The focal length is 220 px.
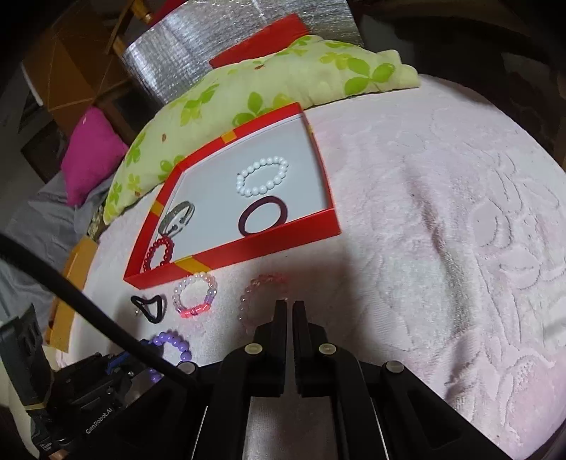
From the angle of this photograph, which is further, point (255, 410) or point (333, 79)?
point (333, 79)

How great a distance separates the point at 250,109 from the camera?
33.5 cm

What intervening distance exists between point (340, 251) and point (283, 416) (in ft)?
0.408

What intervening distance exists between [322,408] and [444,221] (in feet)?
0.524

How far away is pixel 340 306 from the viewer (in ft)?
0.449

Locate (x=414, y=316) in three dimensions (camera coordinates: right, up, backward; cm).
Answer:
(7.9, -4.1, -11.3)

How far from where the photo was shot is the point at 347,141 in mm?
238

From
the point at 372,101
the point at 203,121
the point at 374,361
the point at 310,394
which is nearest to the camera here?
the point at 310,394

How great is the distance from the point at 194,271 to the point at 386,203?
0.189 meters

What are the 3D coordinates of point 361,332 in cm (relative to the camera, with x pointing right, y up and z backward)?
(4.6, -5.1, -12.2)

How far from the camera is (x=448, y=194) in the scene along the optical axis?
0.485 feet

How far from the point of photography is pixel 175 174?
1.200 ft

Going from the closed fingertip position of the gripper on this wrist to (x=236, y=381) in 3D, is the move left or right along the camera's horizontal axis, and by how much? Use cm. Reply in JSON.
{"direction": "left", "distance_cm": 1.8}

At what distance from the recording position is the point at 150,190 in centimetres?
47.0

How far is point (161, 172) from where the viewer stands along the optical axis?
0.419 metres

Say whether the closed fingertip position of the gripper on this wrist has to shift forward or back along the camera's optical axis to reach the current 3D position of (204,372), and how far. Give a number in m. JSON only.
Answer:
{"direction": "back", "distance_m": 0.057}

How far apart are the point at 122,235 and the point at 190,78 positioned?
0.806 m

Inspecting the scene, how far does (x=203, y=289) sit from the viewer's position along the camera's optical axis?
0.191m

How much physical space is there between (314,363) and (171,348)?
0.161 meters

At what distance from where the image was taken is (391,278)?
0.134m

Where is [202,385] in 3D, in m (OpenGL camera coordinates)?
(-0.031, -0.050, -0.064)

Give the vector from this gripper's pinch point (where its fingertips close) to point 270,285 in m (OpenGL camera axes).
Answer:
(-0.014, 0.009, -0.038)

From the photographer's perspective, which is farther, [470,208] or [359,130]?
[359,130]

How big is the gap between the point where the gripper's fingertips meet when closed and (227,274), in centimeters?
8.3

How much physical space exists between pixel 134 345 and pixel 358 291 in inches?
5.09

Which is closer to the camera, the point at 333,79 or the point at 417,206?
the point at 417,206

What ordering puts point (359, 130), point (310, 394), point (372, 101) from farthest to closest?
point (372, 101), point (359, 130), point (310, 394)
